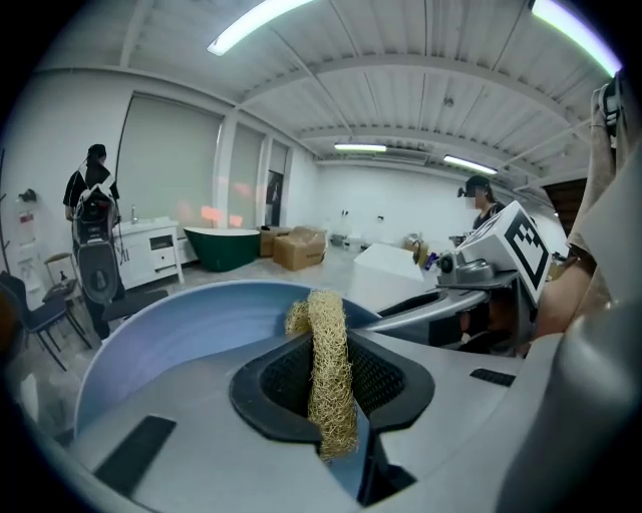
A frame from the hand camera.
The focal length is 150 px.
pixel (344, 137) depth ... 9.4 ft
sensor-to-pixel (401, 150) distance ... 9.4 ft
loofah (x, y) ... (328, 371)
